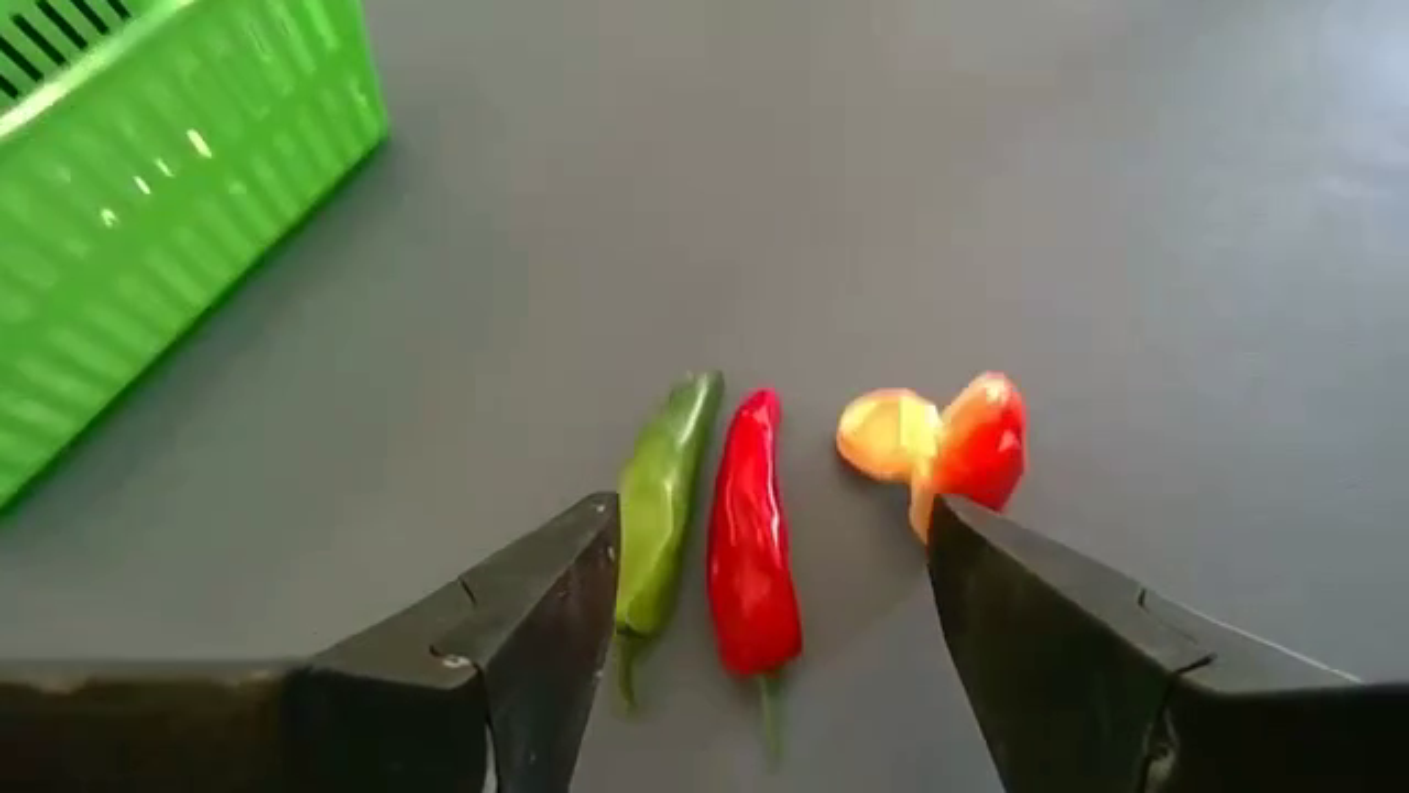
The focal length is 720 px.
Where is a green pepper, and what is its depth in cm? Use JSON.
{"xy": [657, 476], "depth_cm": 12.7}
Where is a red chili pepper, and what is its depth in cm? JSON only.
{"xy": [751, 580], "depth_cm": 11.7}
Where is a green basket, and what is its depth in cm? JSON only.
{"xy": [192, 109], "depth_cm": 12.8}
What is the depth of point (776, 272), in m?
0.16
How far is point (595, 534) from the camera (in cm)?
8.9
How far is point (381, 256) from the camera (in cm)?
16.3
